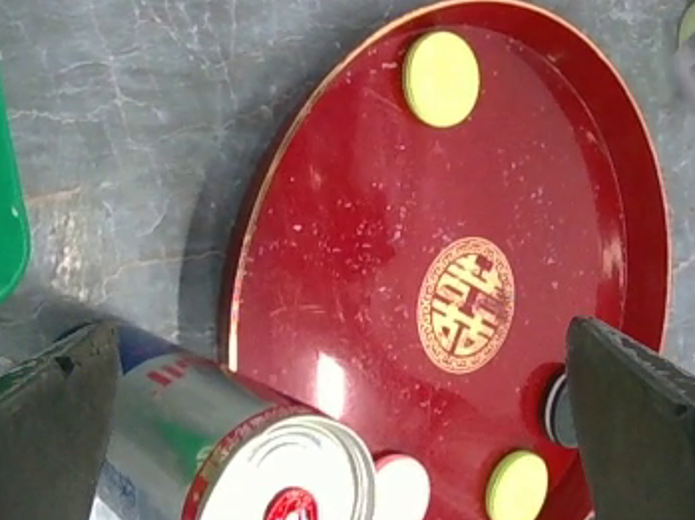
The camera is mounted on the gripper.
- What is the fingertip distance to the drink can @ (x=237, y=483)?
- I estimate 0.051 meters.
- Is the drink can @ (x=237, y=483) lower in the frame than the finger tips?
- Yes.
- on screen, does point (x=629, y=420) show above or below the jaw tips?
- In the image, point (x=629, y=420) is below the jaw tips.
